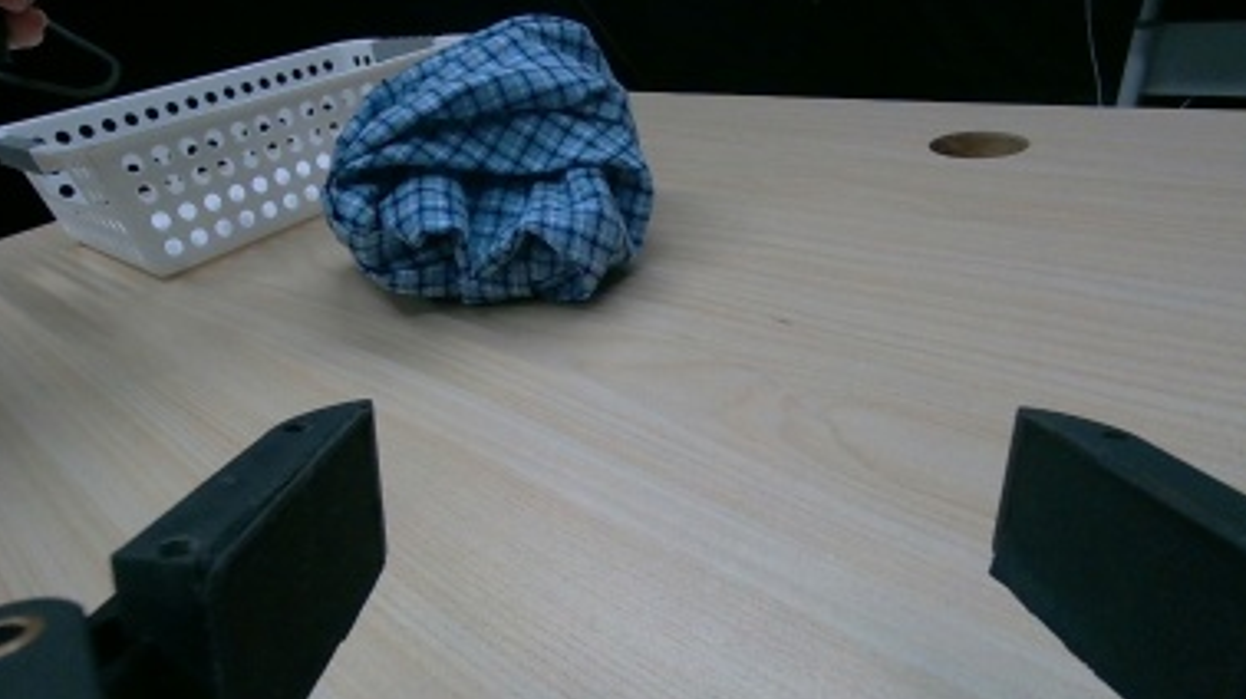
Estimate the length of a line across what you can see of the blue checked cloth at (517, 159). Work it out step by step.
Actual span ≈ 12.5 cm
Edges: (333, 166), (639, 155)
Span in pixels = sqrt((639 - 333)^2 + (166 - 155)^2) = 306 px
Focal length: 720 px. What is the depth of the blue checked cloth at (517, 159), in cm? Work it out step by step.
Depth = focal length * actual span / span in pixels = 720 * 12.5 / 306 = 29.4 cm
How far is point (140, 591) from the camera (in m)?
0.058
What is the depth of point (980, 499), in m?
0.176
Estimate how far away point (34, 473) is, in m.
0.245
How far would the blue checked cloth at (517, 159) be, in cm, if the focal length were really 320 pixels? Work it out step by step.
Depth = focal length * actual span / span in pixels = 320 * 12.5 / 306 = 13.1 cm
